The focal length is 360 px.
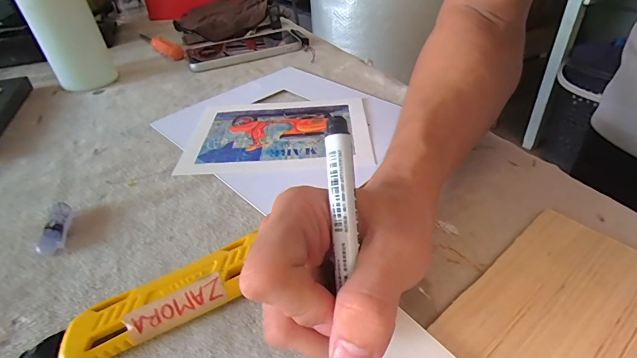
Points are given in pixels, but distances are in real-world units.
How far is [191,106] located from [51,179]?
0.492 ft

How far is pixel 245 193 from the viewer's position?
10.91 inches

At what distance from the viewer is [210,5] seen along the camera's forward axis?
2.045 feet

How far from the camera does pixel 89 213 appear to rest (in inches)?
10.58

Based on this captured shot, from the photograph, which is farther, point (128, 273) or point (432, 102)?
point (432, 102)

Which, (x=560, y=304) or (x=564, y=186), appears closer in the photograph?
(x=560, y=304)

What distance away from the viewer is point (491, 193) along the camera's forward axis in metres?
0.259

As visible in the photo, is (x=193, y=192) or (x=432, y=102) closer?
(x=432, y=102)

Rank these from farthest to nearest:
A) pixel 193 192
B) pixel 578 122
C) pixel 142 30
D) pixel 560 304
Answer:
pixel 578 122, pixel 142 30, pixel 193 192, pixel 560 304

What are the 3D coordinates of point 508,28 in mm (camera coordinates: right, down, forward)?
(152, -120, 288)

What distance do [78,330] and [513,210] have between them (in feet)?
0.865

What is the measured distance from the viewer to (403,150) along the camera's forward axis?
0.215m

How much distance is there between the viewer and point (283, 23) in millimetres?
606

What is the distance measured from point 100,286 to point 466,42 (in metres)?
0.298

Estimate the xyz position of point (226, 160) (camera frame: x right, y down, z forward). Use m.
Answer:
(-0.078, -0.015, 0.304)

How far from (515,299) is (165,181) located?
25.6 cm

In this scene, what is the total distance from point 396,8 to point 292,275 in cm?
125.2

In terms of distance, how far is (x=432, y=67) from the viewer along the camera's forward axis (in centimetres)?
27.8

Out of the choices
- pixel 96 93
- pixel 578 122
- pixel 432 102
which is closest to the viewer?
pixel 432 102

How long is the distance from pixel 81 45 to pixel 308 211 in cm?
53.1

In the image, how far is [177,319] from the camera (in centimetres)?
18.9

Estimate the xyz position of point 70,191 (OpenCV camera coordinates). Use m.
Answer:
(-0.198, 0.010, 0.288)

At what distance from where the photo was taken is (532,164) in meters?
0.276
